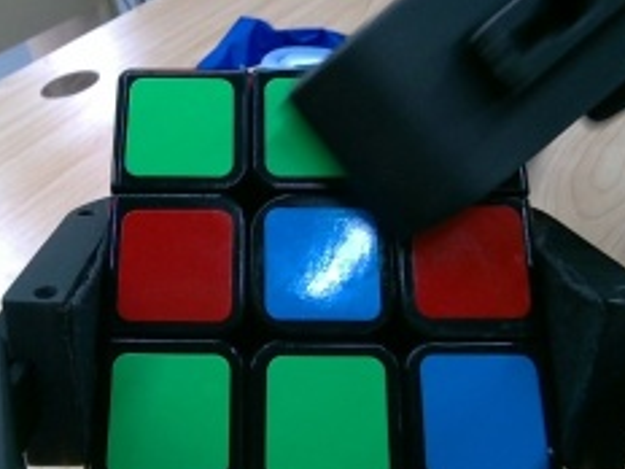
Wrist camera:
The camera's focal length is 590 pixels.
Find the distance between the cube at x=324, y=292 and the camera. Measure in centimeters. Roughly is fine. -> 8 cm
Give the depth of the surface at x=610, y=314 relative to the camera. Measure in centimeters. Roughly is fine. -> 7 cm
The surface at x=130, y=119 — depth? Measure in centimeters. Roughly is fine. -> 9 cm
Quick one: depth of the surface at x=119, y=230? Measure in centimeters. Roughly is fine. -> 9 cm
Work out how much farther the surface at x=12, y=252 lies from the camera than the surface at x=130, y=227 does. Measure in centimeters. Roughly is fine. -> 21 cm
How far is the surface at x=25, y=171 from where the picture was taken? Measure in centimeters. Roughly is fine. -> 36 cm
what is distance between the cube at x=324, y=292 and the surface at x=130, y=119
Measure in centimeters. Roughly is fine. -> 4 cm
